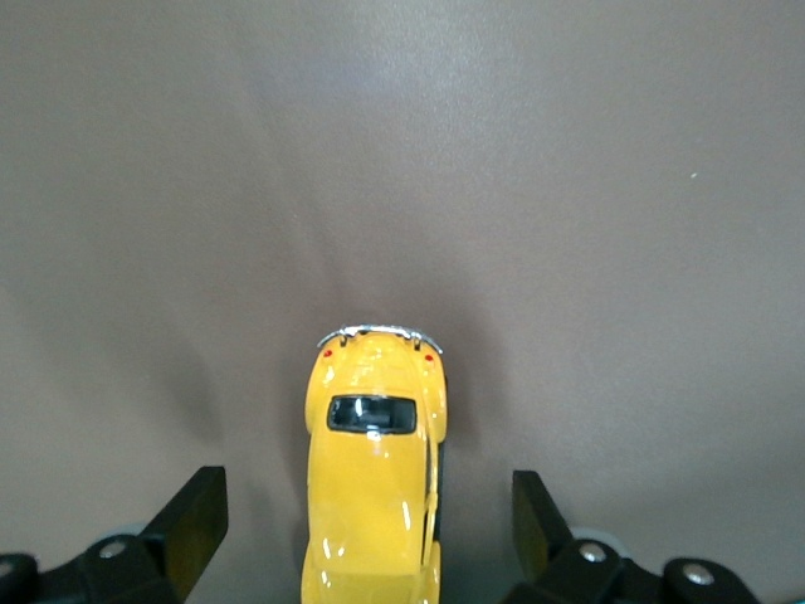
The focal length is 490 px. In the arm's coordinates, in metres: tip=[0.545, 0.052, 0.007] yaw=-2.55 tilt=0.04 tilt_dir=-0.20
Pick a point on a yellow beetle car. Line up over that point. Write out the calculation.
Yellow beetle car: pixel (375, 403)
Going straight down, the gripper lands at: (373, 481)
Offset right in the picture ≈ 0.003 m
Offset up in the picture ≈ 0.034 m
Picture right, in the arm's axes = (cos(yaw), sin(yaw)) = (cos(-2.55), sin(-2.55)) = (-0.830, -0.558)
Picture up, in the arm's axes = (-sin(yaw), cos(yaw)) = (0.558, -0.830)
Move = offset right × picture right + offset up × picture up = 0.003 × (-0.830, -0.558) + 0.034 × (0.558, -0.830) = (0.016, -0.030) m
Target = tip + move = (0.545, 0.052) + (0.016, -0.030) = (0.561, 0.022) m
Length of the move = √(0.016² + (-0.030)²) = 0.034 m
Lined up before the move (within 0.02 m)? 0.034 ≥ 0.02, so no
